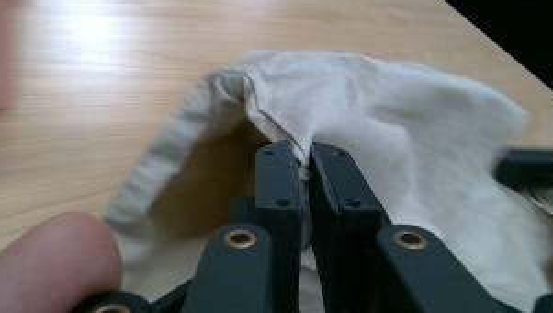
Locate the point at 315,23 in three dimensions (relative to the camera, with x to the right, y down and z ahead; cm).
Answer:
(3.6, -12.7, 38.0)

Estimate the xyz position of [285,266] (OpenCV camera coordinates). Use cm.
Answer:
(0.2, 2.2, 8.0)

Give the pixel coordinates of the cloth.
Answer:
[280, 105]

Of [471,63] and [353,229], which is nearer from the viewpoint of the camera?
[353,229]

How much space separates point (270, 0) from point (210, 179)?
249mm

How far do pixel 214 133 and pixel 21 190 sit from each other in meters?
0.082

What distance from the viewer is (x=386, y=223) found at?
0.082 meters

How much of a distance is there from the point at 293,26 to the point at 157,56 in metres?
0.148

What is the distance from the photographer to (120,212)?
14.2 centimetres

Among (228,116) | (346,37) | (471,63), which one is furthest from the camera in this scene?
(471,63)

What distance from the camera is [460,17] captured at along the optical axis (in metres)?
0.591

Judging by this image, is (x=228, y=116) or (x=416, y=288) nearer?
(x=416, y=288)

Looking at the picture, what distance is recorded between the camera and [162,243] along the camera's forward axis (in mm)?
154

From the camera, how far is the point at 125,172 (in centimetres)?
18.6

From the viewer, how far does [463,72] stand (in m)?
0.449

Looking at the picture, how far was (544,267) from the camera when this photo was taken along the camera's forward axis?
0.235m

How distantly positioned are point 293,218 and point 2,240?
0.126 metres

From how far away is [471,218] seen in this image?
249 millimetres
